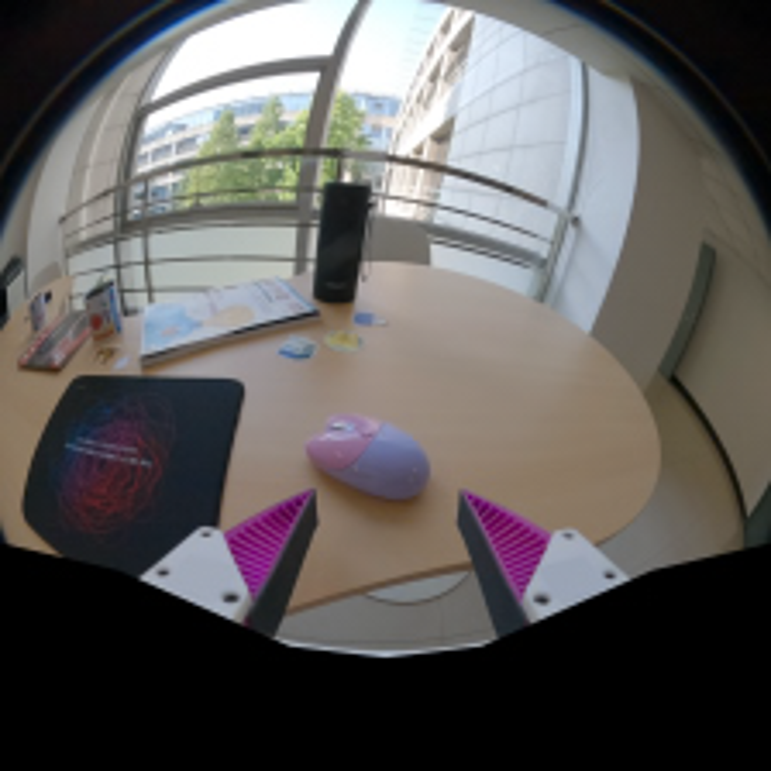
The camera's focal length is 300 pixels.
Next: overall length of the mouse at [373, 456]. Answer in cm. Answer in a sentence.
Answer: The physical length of the mouse at [373, 456] comes to roughly 8.7 centimeters.
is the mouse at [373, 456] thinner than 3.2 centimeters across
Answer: No.
